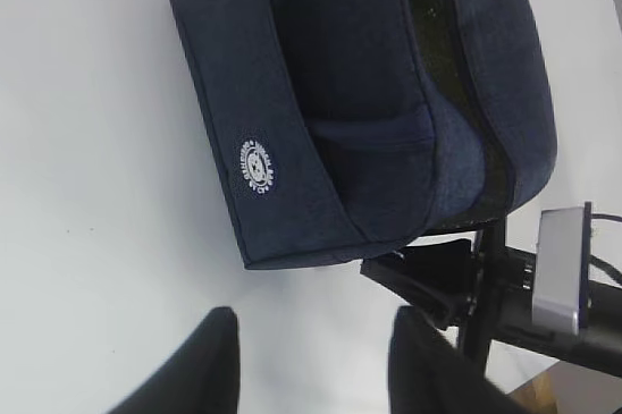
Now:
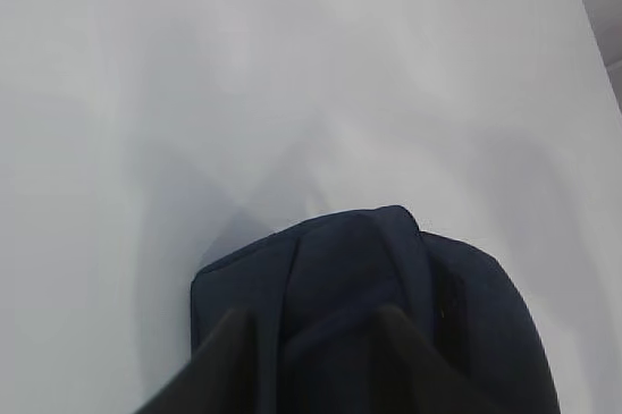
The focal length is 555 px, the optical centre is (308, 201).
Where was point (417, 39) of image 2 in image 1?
out of view
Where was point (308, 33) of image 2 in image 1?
out of view
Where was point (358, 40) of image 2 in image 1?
out of view
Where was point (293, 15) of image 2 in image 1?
out of view
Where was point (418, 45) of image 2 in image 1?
out of view
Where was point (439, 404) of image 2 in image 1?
on the gripper
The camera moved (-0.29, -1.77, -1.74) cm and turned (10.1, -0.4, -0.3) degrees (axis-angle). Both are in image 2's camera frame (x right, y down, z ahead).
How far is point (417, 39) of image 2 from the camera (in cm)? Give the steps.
In image 1: out of view, so can't triangulate
Depth by eye ~ 46.6 cm
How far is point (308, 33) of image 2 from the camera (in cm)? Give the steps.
In image 1: out of view, so can't triangulate
Depth by eye ~ 40.5 cm
